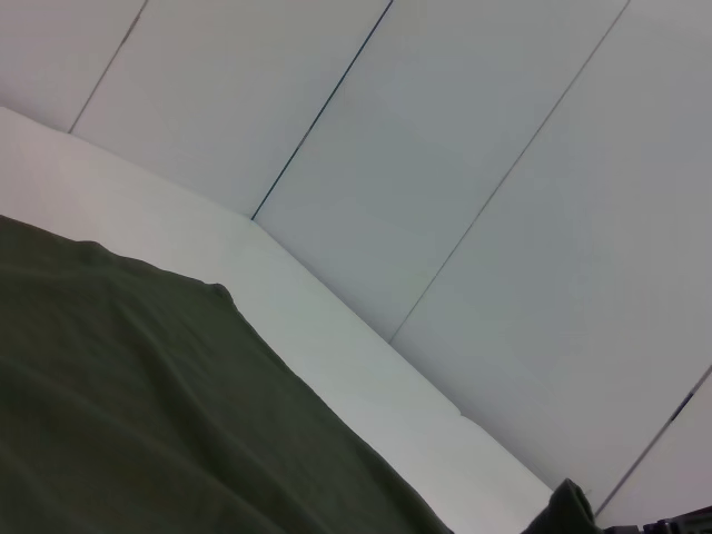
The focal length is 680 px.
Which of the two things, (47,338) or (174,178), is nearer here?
(47,338)

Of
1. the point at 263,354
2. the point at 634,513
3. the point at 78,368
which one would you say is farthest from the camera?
the point at 634,513

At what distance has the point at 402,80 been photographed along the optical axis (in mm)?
1202

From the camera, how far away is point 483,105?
3.629 ft

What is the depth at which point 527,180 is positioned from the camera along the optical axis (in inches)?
40.82

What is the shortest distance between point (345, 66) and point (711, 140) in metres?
0.638

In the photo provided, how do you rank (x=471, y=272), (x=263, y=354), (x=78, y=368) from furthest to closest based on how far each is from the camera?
(x=471, y=272), (x=263, y=354), (x=78, y=368)

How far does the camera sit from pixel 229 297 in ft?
2.381

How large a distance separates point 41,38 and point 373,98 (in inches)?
21.77

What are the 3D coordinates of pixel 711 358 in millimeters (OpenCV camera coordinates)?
(447, 107, 846)

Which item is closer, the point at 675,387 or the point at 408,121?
the point at 675,387

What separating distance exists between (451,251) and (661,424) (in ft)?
1.277

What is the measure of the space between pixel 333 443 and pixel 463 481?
196 mm

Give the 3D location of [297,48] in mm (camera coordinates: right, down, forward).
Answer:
(-89, -387, 1178)

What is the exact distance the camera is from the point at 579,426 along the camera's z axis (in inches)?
35.94

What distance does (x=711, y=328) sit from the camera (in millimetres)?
854

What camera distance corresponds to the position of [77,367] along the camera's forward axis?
1.391ft

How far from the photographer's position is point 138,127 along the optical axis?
1.064 metres

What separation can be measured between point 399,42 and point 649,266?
59.6 centimetres

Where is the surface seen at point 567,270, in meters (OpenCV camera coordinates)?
(0.312, -0.001, 0.971)

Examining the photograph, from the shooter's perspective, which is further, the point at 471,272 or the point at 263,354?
the point at 471,272

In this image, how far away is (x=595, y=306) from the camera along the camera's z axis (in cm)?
93.7

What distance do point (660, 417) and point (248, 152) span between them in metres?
0.788
